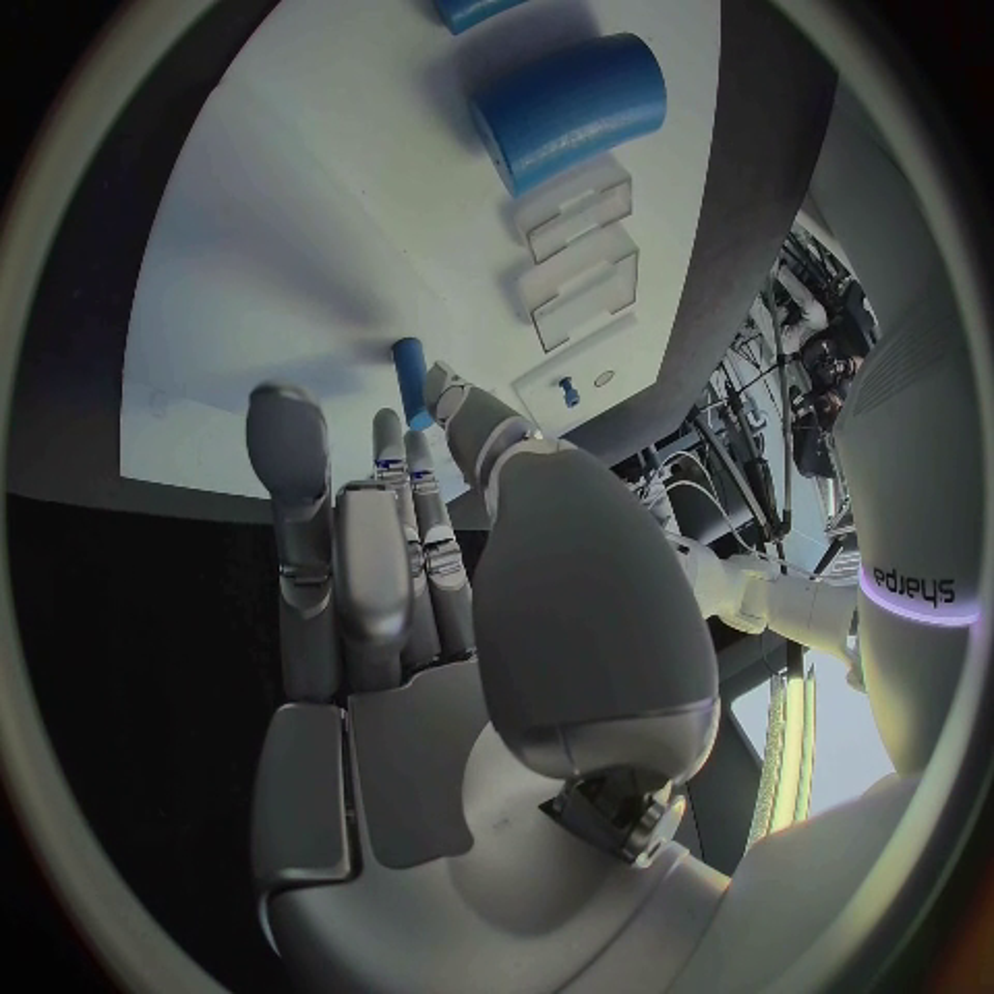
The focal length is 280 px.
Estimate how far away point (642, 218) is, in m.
0.12
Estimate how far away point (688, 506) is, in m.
1.31
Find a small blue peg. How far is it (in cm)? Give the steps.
Position in the image: (411, 384)
Endpoints: (405, 338), (422, 430)
Span in the image = sqrt((422 - 405)^2 + (430 - 338)^2) = 94 px
Actual span: about 4.5 cm
Depth = focal length * actual span / span in the image = 280 * 4.5 / 94 = 13.4 cm
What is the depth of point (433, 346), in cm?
16.3
